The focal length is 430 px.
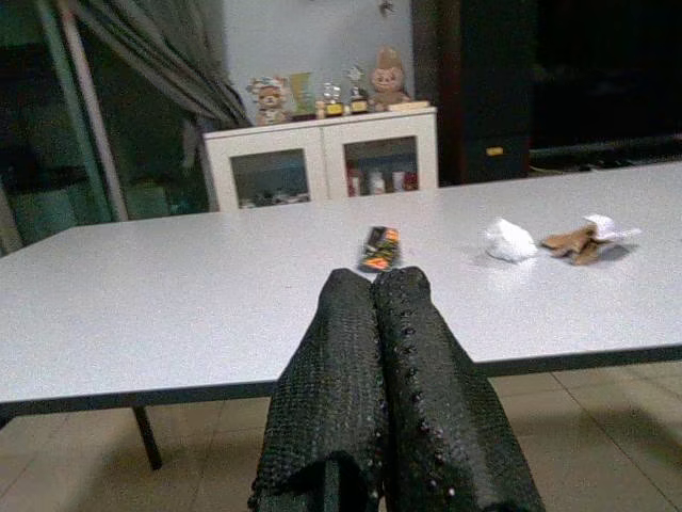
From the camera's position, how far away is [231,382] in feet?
1.179

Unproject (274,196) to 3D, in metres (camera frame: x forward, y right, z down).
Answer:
(1.405, -0.220, -0.176)

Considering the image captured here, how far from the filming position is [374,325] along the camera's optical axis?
76 millimetres

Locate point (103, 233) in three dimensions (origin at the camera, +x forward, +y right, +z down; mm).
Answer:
(924, -511, -39)

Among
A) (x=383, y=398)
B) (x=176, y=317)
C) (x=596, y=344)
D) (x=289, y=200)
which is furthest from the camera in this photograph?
(x=289, y=200)

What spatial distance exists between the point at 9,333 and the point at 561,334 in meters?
0.598

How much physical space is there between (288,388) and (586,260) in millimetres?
529

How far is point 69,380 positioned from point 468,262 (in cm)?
44.8

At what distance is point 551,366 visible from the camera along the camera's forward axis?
1.143ft

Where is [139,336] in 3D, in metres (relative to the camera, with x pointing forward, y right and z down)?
(0.458, -0.216, 0.091)

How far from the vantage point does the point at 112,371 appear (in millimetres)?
400

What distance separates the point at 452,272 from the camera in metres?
0.523

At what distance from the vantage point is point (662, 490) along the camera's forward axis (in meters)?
0.951

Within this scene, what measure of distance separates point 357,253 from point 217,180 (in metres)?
0.857

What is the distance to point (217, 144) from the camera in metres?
1.318

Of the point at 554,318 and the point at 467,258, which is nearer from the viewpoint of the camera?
the point at 554,318

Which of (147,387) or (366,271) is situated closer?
(147,387)

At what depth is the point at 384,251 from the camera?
1.836 feet

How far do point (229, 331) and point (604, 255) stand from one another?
1.459ft

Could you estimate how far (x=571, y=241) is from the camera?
0.543m

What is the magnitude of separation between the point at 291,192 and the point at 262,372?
3.539 feet

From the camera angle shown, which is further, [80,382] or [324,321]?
[80,382]

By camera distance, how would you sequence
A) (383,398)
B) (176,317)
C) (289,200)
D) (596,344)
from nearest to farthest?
1. (383,398)
2. (596,344)
3. (176,317)
4. (289,200)
